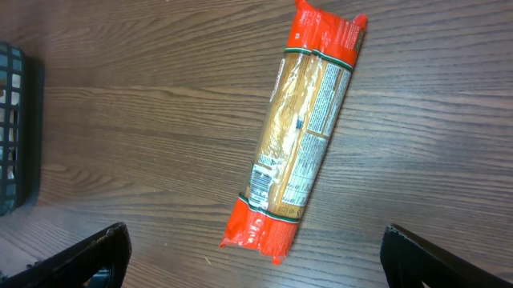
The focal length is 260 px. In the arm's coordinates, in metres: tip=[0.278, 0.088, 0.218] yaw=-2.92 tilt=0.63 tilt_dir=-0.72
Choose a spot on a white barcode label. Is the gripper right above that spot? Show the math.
White barcode label: pixel (260, 181)
Where the gripper would land: (331, 185)
Offset right in the image ≈ -0.071 m
Offset up in the image ≈ 0.005 m
Image right, in the arm's axes = (cos(yaw), sin(yaw)) = (cos(-2.92), sin(-2.92)) = (-0.976, -0.220)
Image up, in the arm's axes = (-sin(yaw), cos(yaw)) = (0.220, -0.976)
Move = offset right × image right + offset up × image up = -0.071 × (-0.976, -0.220) + 0.005 × (0.220, -0.976) = (0.070, 0.011) m
New position = tip + move = (0.278, 0.088) + (0.070, 0.011) = (0.348, 0.099) m
Distance to move = √(0.070² + 0.011²) = 0.071 m
Lined up (within 0.02 m)? 0.071 ≥ 0.02, so no
